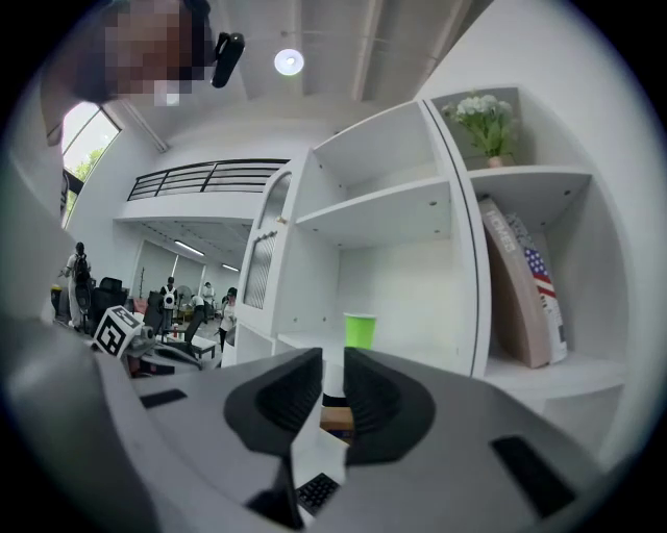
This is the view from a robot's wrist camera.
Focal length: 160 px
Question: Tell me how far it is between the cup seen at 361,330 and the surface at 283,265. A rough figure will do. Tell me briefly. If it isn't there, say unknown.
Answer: That's roughly 10 in.

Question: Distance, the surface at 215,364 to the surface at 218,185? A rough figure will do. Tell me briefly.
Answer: Estimated: 113 in.

